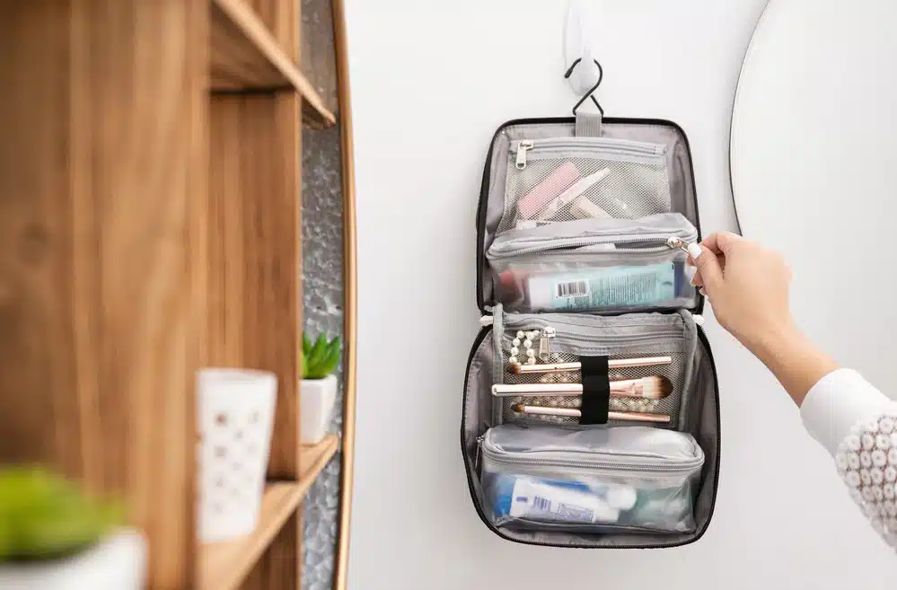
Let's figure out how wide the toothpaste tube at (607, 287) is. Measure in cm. 3.8 centimetres
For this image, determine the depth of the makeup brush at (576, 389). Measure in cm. 86.0 centimetres
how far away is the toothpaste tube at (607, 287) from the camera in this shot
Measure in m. 0.883 metres
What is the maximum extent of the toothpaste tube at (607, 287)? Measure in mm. 154 millimetres
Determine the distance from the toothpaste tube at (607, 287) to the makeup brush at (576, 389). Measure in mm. 106 millimetres
